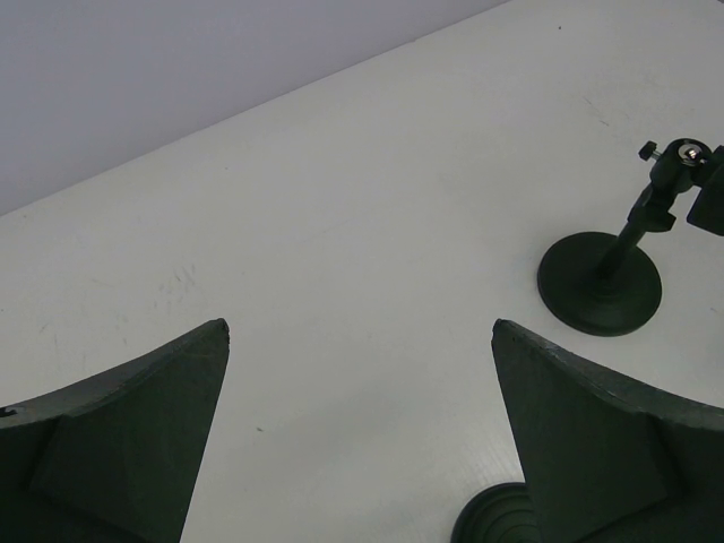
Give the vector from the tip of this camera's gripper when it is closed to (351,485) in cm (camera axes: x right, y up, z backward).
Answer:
(-1.0, -15.8, -22.4)

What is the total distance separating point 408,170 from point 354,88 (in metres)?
0.174

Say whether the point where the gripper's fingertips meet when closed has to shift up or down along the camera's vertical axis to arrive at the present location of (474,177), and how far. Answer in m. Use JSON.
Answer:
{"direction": "up", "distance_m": 0.137}

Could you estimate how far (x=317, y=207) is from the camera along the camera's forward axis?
52.6cm

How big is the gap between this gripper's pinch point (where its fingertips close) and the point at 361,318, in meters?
0.300

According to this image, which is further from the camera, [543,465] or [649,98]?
[649,98]

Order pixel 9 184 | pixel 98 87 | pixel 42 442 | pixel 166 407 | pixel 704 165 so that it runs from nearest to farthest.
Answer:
pixel 42 442 < pixel 166 407 < pixel 704 165 < pixel 98 87 < pixel 9 184

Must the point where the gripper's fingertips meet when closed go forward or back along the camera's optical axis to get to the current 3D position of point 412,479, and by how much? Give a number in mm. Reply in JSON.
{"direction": "forward", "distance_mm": 222}

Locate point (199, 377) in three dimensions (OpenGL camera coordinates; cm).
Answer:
(-4.6, -2.7, -12.3)

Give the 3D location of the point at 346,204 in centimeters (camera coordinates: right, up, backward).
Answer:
(-2.1, 8.8, -52.3)

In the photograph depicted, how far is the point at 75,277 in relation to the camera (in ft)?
1.702

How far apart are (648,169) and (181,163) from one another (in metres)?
0.575

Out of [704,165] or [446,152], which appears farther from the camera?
[446,152]

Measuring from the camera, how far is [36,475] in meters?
0.063

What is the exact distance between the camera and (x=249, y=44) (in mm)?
559

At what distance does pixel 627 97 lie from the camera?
1.819ft

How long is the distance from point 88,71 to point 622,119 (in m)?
0.634

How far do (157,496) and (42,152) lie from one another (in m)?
0.607

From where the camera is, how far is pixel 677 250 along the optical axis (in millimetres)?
445

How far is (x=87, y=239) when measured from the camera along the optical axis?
0.546 metres

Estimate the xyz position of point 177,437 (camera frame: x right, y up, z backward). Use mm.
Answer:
(-46, -39, -108)

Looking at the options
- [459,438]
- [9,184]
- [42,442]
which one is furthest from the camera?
[9,184]

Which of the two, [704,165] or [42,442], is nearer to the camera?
[42,442]

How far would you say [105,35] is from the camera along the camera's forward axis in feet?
1.580

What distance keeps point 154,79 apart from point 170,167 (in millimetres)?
108

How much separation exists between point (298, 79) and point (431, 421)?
498 millimetres

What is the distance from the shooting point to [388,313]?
0.448 meters
